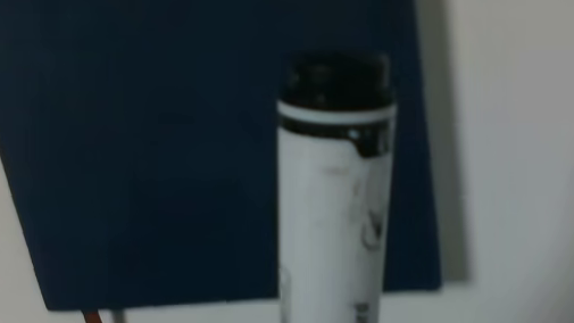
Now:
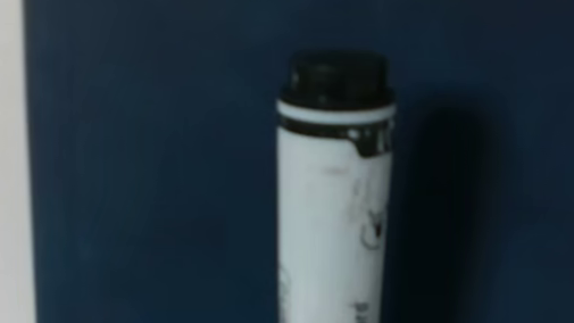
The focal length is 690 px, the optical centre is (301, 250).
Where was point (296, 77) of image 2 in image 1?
on the gripper
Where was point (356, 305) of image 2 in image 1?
moved
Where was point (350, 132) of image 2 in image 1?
moved
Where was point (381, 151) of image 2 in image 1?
on the gripper
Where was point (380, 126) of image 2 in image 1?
on the gripper
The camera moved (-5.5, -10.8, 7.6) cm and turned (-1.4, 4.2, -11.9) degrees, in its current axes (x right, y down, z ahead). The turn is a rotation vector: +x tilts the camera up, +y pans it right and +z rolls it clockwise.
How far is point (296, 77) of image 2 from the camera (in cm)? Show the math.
In image 1: it moves with the camera, so can't triangulate
Estimated depth ≈ 8.5 cm
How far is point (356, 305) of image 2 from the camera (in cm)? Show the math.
In image 1: it moved, so can't triangulate
Estimated depth ≈ 9.4 cm
